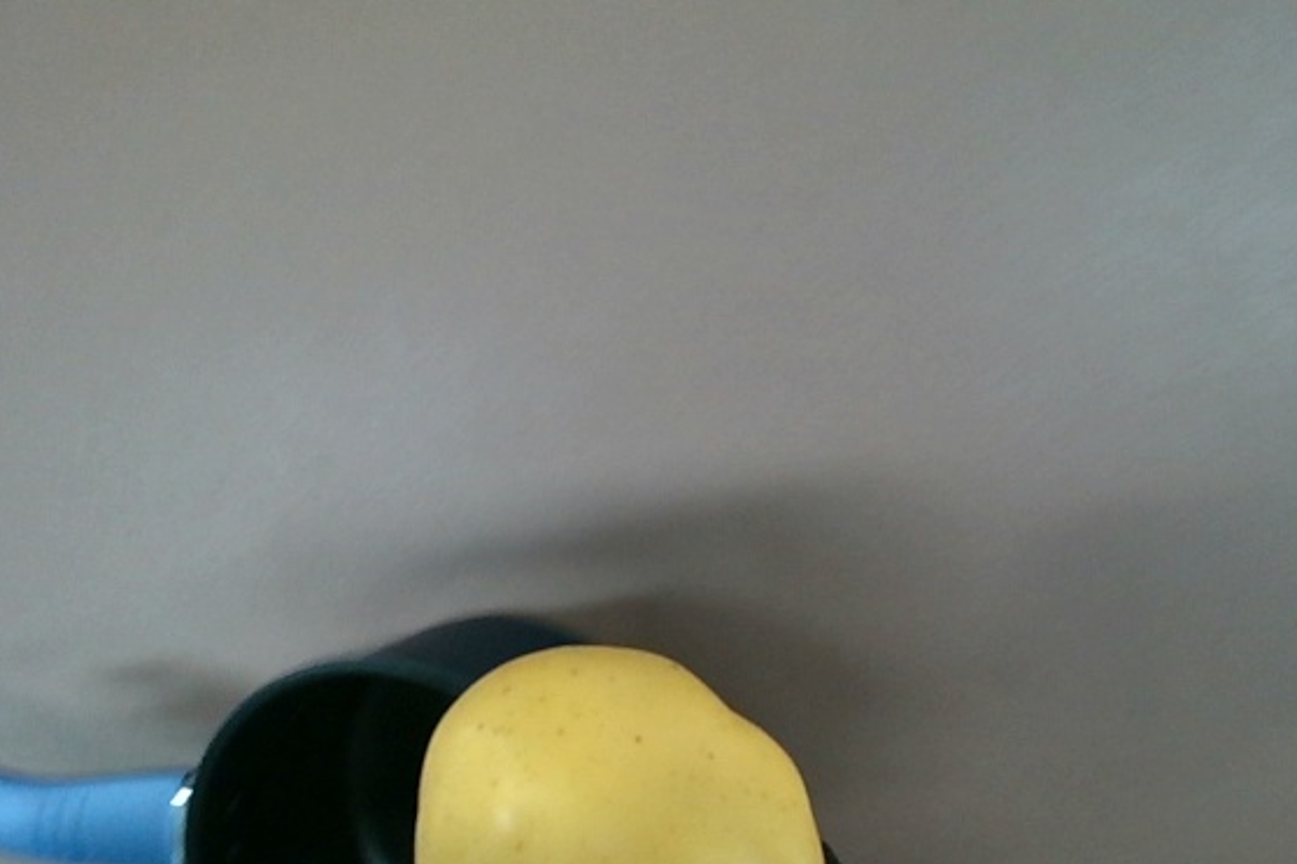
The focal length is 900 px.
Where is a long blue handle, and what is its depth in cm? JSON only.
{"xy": [89, 820], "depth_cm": 34.1}
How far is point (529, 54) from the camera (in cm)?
31.2
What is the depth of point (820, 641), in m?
0.320
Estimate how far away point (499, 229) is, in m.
0.325
